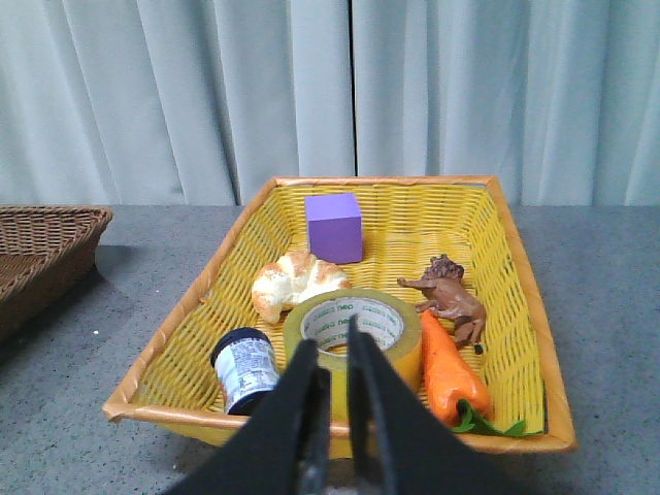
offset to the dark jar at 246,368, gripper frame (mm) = left: 62, down: 148 and forward: 212
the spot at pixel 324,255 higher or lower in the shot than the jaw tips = higher
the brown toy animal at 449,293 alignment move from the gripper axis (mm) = right: 108 and down: 145
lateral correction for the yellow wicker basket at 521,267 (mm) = right: 163
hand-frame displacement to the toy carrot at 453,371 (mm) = right: 85, down: 145 and forward: 205
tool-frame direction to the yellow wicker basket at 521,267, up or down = down
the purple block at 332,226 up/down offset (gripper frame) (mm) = down: 114
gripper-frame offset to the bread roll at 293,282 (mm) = left: 38, down: 146 and forward: 351
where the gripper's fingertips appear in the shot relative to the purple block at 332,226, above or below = below
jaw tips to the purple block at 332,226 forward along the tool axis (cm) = 42.3
